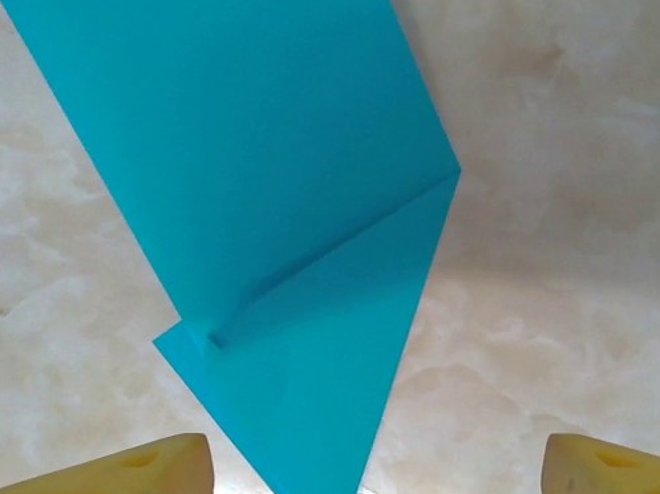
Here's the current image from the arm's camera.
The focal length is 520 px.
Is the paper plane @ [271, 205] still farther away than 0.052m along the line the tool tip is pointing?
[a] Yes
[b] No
a
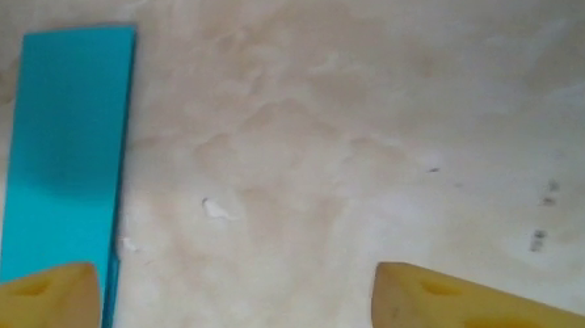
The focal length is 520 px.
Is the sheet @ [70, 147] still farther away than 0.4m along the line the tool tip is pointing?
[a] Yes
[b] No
b
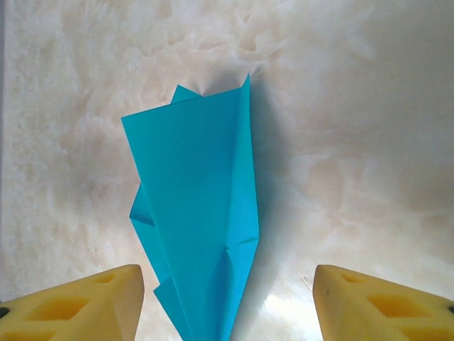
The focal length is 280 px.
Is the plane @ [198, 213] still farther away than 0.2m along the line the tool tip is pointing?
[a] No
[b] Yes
a
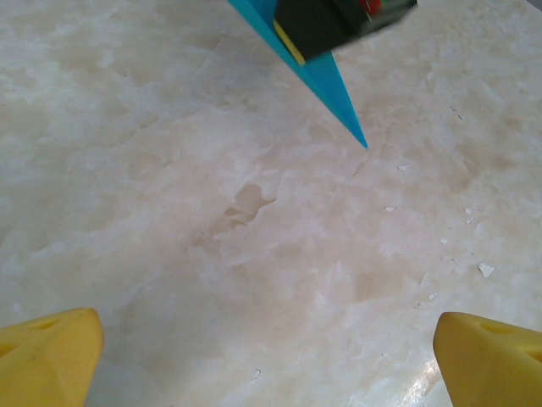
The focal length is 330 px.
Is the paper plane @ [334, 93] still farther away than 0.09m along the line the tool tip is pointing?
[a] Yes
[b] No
a
